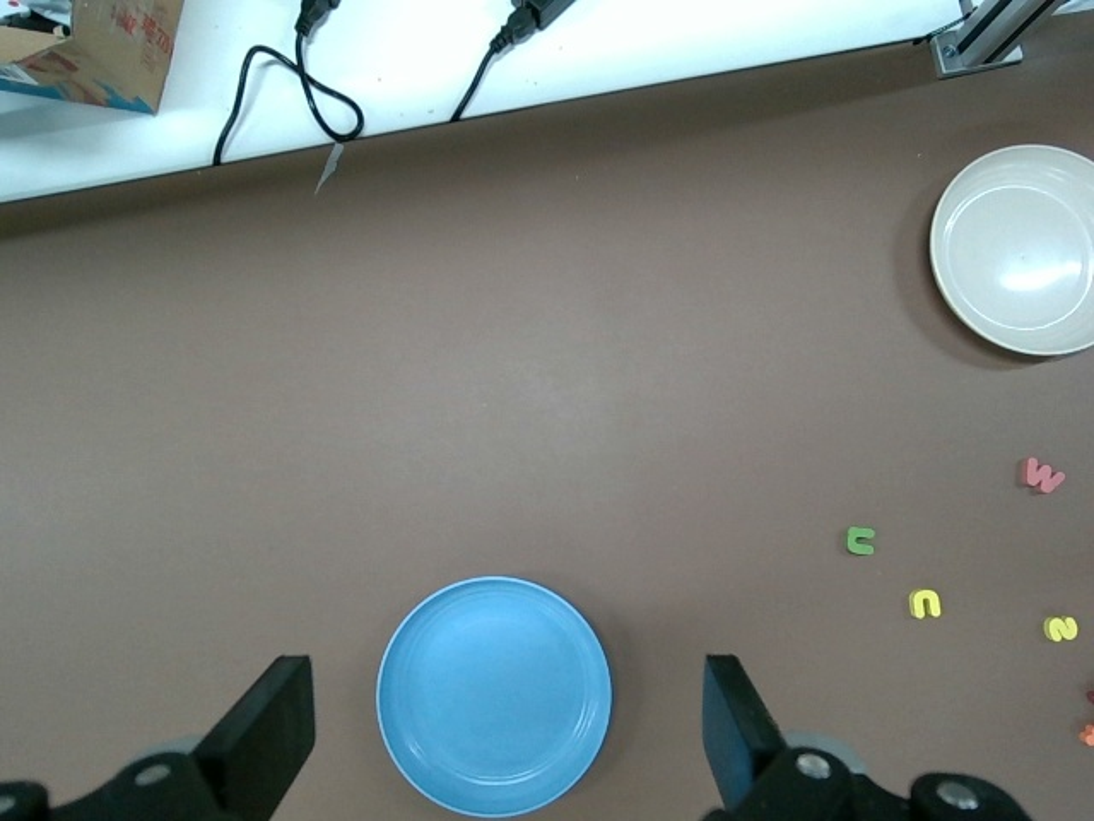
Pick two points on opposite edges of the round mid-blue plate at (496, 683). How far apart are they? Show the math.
True span: about 19.7 cm
Edges: (376, 696), (611, 696)
Span in pixels = 611 - 376 = 235 px
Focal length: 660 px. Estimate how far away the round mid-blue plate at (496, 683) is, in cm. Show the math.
Distance from the camera = focal length * true span / span in pixels = 660 * 19.7 / 235 = 55.3 cm
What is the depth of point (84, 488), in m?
0.595
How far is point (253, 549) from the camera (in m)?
0.590
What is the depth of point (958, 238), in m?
0.617
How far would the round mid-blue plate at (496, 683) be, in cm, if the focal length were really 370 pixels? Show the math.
Distance from the camera = focal length * true span / span in pixels = 370 * 19.7 / 235 = 31.0 cm
